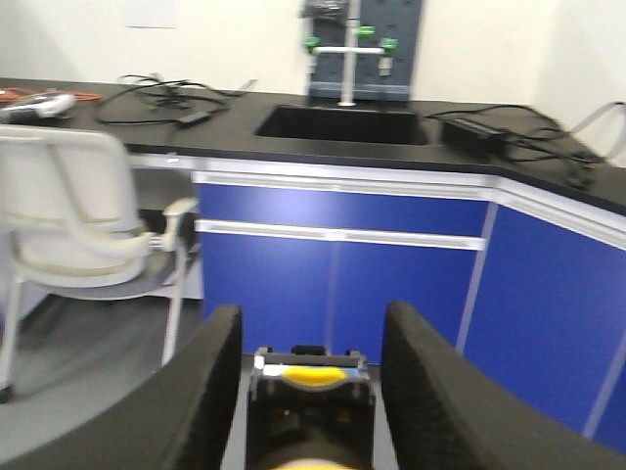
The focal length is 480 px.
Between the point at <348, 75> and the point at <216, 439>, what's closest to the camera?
the point at <216, 439>
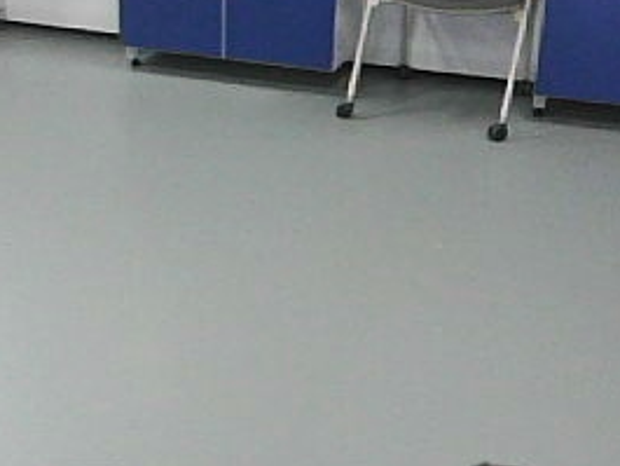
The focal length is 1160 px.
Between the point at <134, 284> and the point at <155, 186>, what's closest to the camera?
the point at <134, 284>
